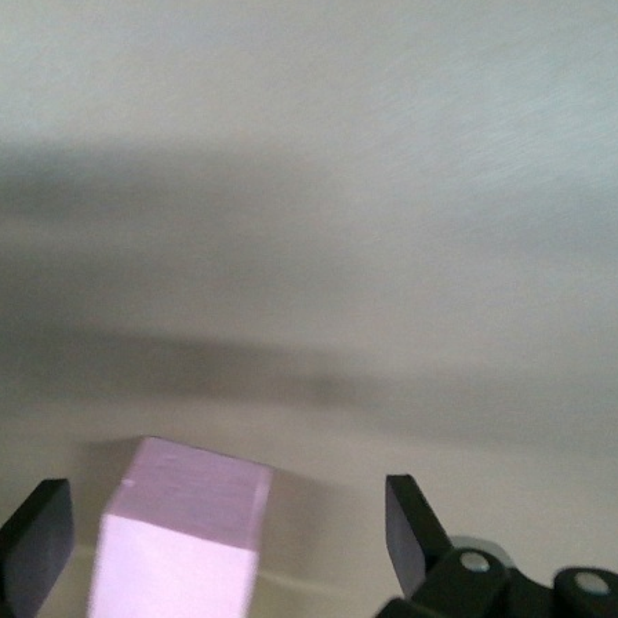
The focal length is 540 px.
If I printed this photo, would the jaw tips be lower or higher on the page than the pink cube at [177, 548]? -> higher
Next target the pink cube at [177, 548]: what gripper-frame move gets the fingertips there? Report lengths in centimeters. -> left: 2.3; down: 4.6; forward: 3.8
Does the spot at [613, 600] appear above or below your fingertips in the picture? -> below
